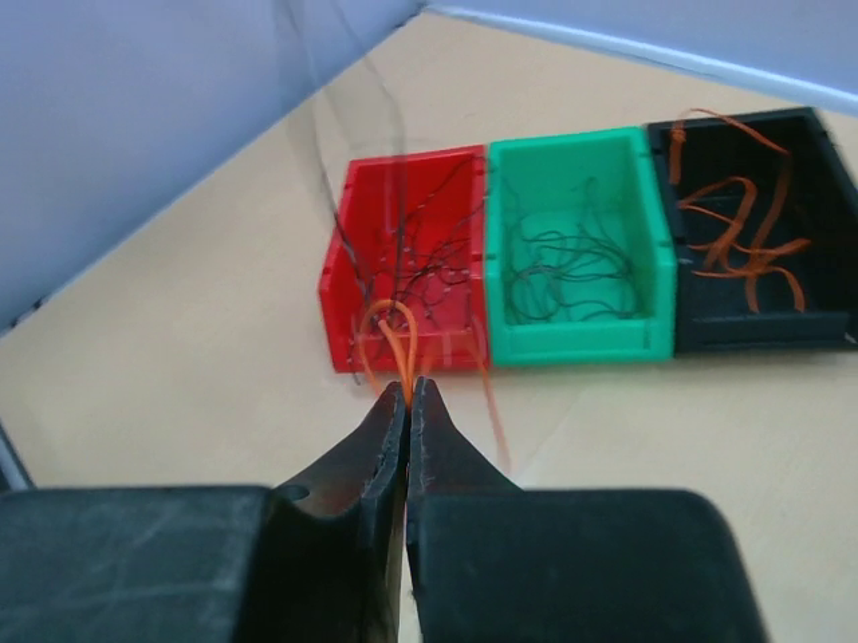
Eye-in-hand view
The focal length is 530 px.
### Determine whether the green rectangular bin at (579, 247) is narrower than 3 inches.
no

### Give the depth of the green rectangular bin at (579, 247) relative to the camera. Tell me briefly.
Roughly 17.4 inches from the viewpoint.

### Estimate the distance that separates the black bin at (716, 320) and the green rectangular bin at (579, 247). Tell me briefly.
Estimated: 5.4 inches.

